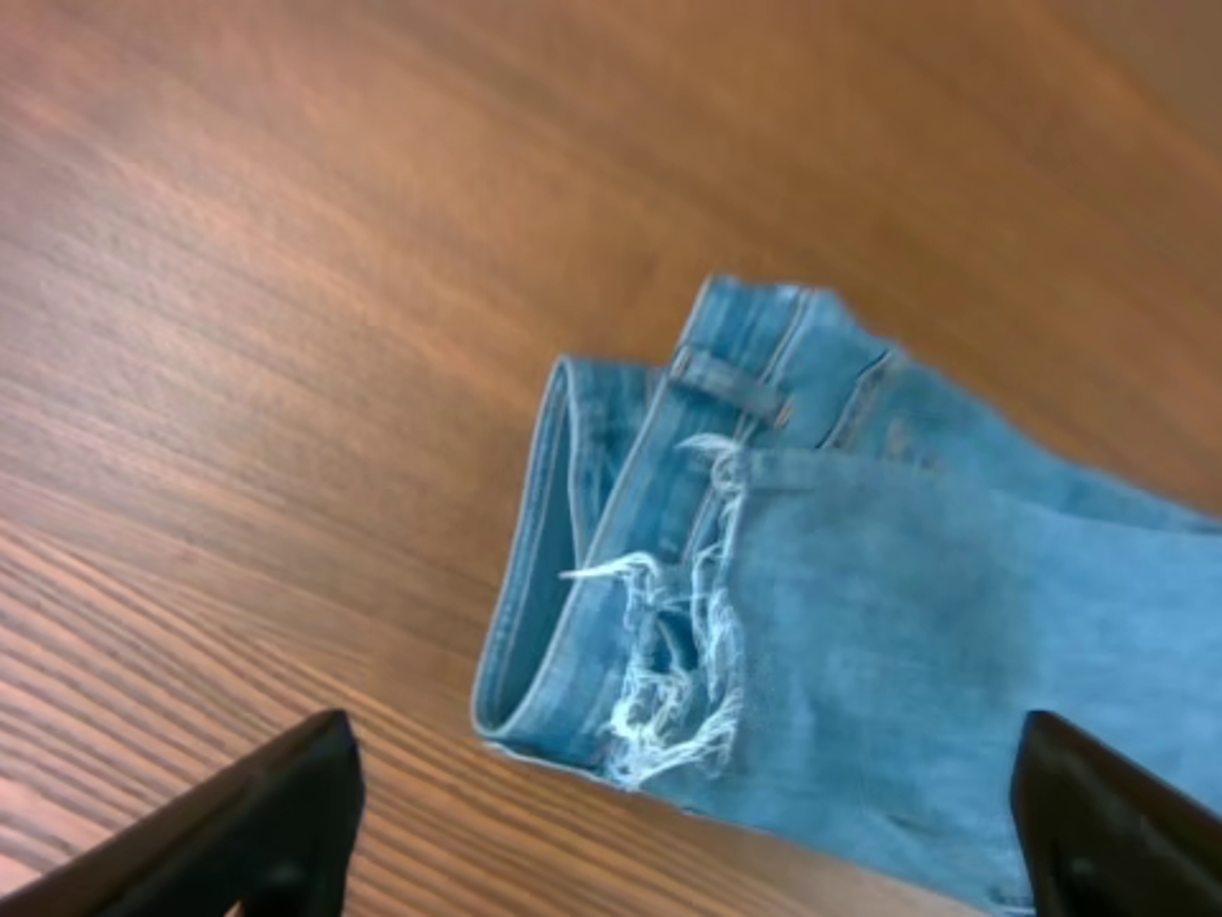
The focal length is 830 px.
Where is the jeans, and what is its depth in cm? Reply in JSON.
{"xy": [826, 576], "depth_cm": 33.1}
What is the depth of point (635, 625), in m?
0.294
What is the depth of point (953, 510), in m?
0.376
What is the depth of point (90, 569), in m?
0.286
